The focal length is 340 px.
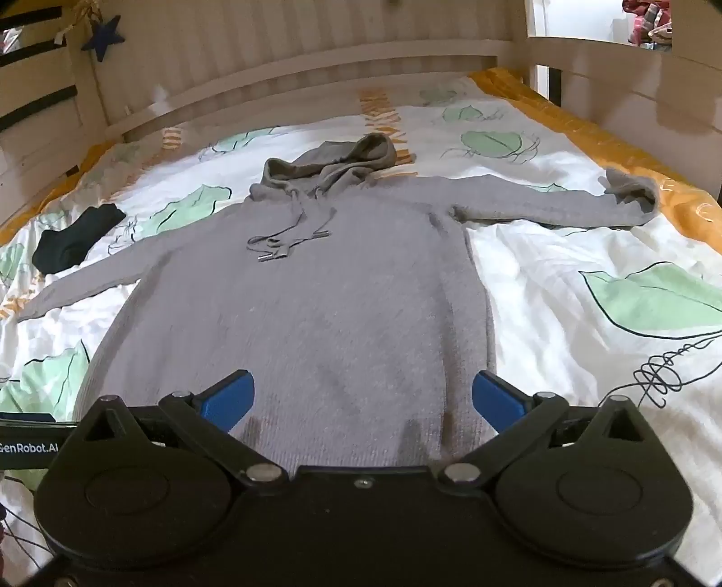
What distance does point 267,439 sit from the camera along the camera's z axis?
0.212 m

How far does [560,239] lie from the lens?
0.301m

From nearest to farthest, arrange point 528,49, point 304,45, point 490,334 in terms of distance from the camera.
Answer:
point 490,334, point 528,49, point 304,45

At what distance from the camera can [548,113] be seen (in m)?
0.683

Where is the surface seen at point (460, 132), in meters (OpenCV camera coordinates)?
(0.211, -0.364, 0.657)

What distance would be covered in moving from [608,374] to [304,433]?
0.202 meters

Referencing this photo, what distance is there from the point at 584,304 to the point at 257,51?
1405 mm

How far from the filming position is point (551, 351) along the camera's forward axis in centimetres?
21.7

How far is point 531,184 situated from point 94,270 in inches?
29.94

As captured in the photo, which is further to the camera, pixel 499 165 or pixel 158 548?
pixel 499 165

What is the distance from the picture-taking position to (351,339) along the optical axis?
0.268 meters

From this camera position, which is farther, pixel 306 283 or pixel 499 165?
pixel 499 165

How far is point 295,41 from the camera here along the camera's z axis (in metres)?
1.008

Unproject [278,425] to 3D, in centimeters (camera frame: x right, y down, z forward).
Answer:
(-6.1, 9.0, 22.0)

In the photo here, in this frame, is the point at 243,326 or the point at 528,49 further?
the point at 528,49

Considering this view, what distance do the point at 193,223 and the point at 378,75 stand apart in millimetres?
1002

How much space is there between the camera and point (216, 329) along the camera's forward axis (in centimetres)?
30.5

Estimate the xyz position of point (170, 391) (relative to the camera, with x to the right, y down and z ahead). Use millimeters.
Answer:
(-171, 83, 252)

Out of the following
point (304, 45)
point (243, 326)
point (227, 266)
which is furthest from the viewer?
point (304, 45)

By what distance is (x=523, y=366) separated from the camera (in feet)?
0.727

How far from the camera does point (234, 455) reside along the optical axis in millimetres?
60

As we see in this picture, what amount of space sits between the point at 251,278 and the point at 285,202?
18.9 cm

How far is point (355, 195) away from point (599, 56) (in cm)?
75.3
